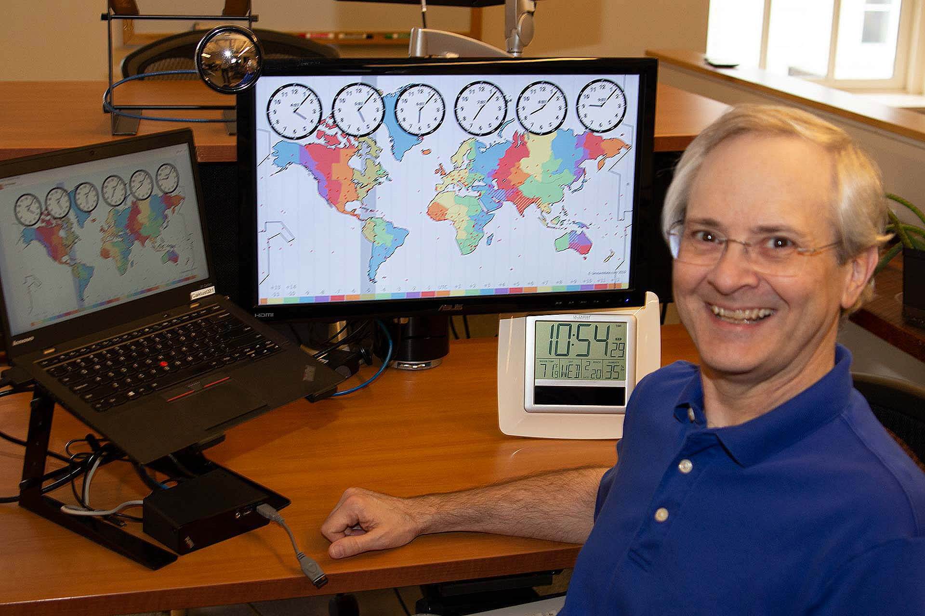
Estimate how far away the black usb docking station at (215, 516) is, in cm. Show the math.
Opposite edges: (144, 533), (266, 489)
Real size ≈ 15.4 cm
Size in pixels = √((266 − 144)² + (533 − 489)²) = 130 px
Focal length ≈ 950 px
Depth = focal length × real size ÷ size in pixels = 950 × 15.4 ÷ 130 = 112.5 cm
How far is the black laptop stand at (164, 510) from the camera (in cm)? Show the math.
Opposite edges: (30, 403), (290, 503)
Real size ≈ 33.8 cm
Size in pixels = √((290 − 30)² + (503 − 403)²) = 279 px
Depth = focal length × real size ÷ size in pixels = 950 × 33.8 ÷ 279 = 115.1 cm
